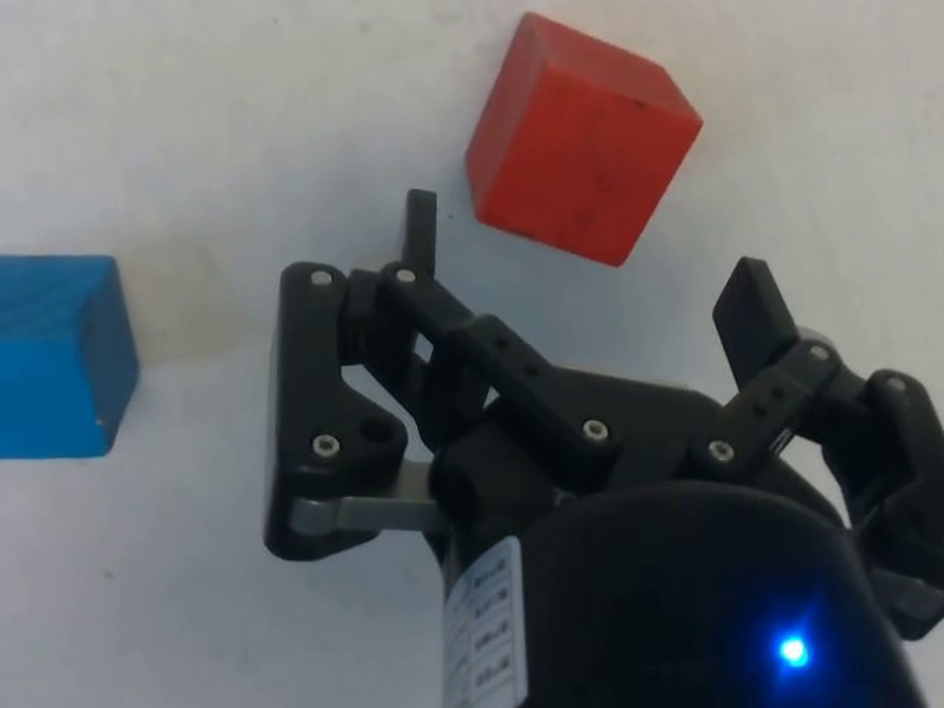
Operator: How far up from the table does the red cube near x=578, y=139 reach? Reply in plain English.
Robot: In this pose, the height of the red cube near x=578, y=139 is 0.053 meters.
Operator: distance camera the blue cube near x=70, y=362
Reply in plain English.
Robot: The depth at the blue cube near x=70, y=362 is 0.278 meters.
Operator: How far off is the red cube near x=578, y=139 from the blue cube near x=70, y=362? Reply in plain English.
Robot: The straight-line distance between the blue cube near x=70, y=362 and the red cube near x=578, y=139 is 0.168 meters.
